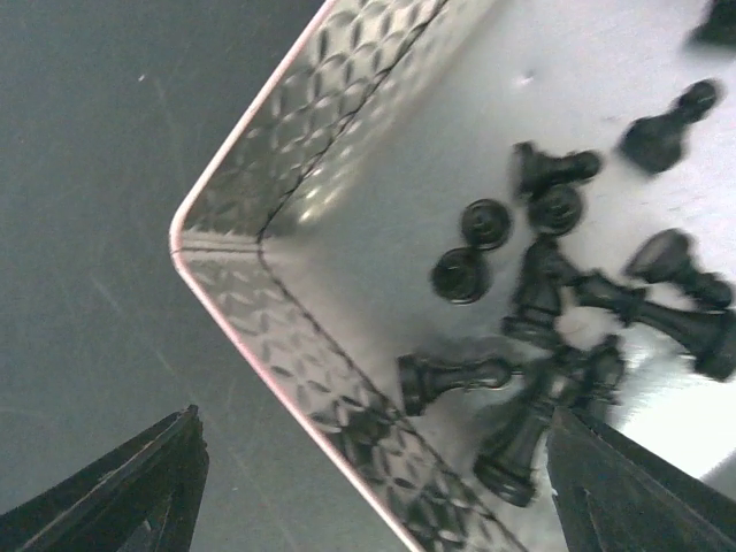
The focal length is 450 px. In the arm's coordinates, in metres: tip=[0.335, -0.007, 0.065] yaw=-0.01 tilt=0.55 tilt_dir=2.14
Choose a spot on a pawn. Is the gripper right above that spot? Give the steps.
Pawn: at (652, 146)
Where the gripper would land: (417, 390)
Offset right in the image ≈ 0.062 m
Offset up in the image ≈ 0.068 m
Image right, in the arm's axes = (cos(yaw), sin(yaw)) = (cos(-0.01), sin(-0.01)) = (1.000, -0.010)
Image up, in the arm's axes = (-sin(yaw), cos(yaw)) = (0.010, 1.000)
Move = offset right · image right + offset up · image up = 0.062 · (1.000, -0.010) + 0.068 · (0.010, 1.000) = (0.063, 0.067) m
New position = tip + move = (0.335, -0.007) + (0.063, 0.067) = (0.398, 0.060) m
Length of the move = √(0.063² + 0.067²) = 0.092 m
Lined up (within 0.02 m)? 0.092 ≥ 0.02, so no
